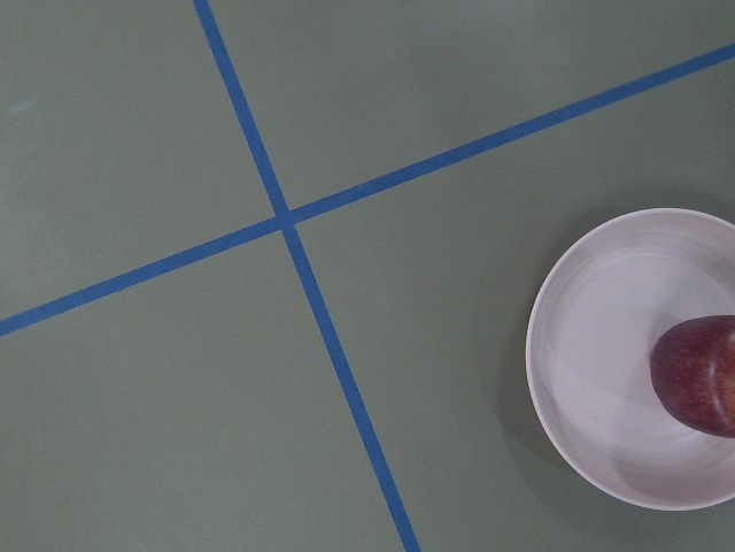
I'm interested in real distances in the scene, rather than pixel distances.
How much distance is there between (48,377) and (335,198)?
233 millimetres

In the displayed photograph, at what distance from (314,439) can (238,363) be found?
0.074 meters

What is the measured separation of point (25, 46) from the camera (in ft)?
1.241

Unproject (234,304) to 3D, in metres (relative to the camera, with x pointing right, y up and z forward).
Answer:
(-0.093, -0.018, 0.372)

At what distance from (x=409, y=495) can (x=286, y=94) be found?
295 mm

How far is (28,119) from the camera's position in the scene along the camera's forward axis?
0.375 m

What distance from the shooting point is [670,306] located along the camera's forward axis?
0.376m

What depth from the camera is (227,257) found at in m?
0.374

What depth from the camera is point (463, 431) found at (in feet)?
1.221

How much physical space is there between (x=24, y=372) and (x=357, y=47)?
32.6cm

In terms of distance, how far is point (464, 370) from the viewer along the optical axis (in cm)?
37.5

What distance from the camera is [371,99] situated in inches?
15.12

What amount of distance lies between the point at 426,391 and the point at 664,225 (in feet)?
0.653

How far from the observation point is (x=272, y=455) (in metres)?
0.367

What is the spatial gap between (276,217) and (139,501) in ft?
0.706

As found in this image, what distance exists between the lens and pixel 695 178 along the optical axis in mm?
388

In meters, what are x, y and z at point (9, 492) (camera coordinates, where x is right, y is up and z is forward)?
(-0.243, -0.146, 0.360)

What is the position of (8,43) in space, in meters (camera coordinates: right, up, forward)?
(-0.257, 0.168, 0.378)
